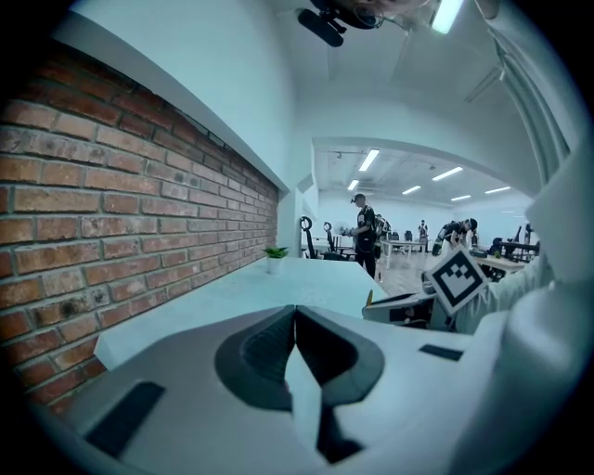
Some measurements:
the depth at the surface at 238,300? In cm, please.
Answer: Depth: 46.5 centimetres.
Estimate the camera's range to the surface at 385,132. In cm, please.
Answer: It's 125.4 centimetres away.
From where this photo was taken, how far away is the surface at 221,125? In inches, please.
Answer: Looks like 16.5 inches.
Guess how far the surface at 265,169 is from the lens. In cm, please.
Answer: About 88.3 centimetres.
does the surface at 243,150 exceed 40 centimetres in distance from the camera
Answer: Yes.
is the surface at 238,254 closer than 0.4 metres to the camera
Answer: No.
